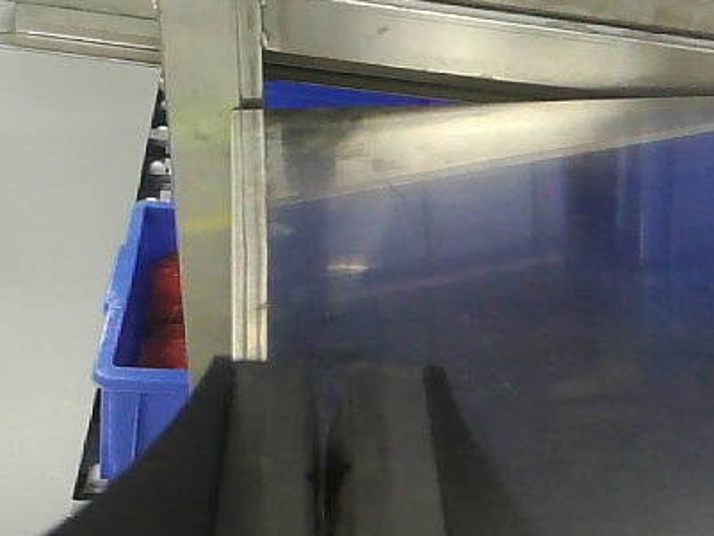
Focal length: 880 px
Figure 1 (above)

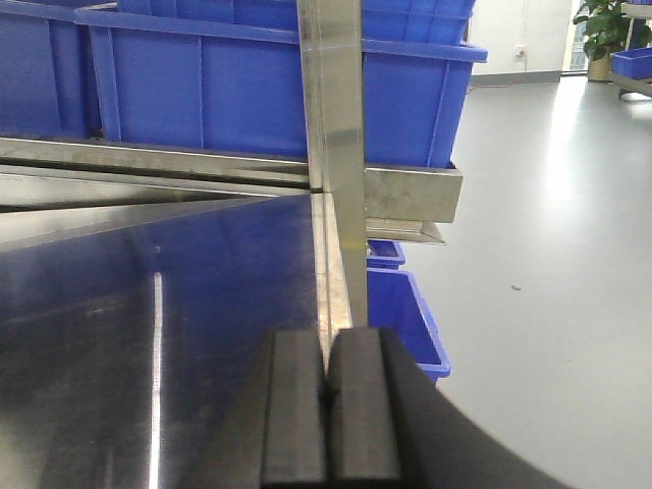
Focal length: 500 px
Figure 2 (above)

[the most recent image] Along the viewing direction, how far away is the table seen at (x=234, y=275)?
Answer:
~0.420 m
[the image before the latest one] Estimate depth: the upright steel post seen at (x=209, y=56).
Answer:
~0.532 m
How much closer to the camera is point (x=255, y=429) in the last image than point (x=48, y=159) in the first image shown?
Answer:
1.904 m
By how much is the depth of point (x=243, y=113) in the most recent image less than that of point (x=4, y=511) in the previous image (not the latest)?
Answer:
0.589 m
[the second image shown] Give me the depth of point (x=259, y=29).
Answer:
~0.538 m
